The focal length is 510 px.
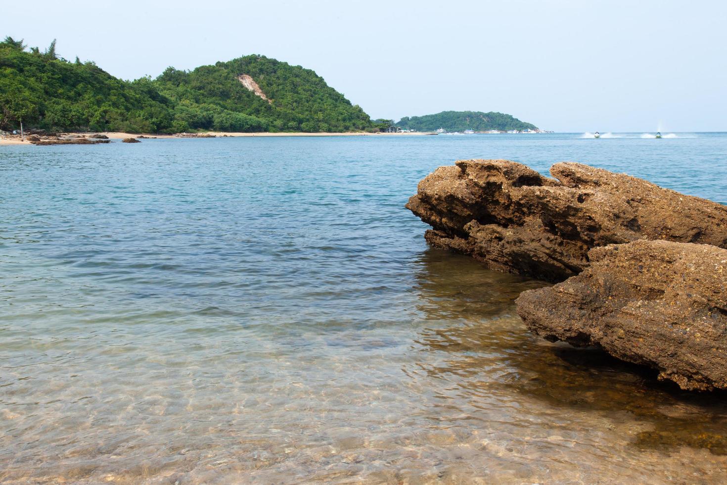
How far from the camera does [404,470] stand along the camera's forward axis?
4340 millimetres

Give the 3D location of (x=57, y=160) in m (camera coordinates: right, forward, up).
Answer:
(-27.69, 46.44, 7.44)

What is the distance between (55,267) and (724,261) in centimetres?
1205

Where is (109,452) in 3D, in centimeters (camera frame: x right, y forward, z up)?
(-227, 458, -187)

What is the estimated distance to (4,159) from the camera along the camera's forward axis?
4512 centimetres

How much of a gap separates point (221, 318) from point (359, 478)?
470cm

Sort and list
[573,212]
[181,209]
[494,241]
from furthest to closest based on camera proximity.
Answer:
[181,209] > [494,241] > [573,212]

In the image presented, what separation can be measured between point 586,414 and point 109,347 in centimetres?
599

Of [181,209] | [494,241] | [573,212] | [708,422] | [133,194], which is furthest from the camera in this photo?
[133,194]

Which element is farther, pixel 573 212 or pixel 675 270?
pixel 573 212

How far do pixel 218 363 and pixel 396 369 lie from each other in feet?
7.42

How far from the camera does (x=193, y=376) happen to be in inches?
241

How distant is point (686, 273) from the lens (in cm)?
571

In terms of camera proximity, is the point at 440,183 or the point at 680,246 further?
the point at 440,183

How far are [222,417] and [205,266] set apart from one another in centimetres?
705

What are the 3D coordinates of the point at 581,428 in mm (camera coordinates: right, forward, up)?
(2165, 5105, -1845)

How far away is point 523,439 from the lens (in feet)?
15.9

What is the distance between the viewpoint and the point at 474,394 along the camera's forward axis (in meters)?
5.81

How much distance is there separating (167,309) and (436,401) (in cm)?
513

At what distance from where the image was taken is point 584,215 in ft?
27.7

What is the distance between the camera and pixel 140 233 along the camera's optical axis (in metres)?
15.5

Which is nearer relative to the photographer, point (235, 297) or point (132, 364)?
point (132, 364)

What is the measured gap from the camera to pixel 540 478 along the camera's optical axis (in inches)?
168
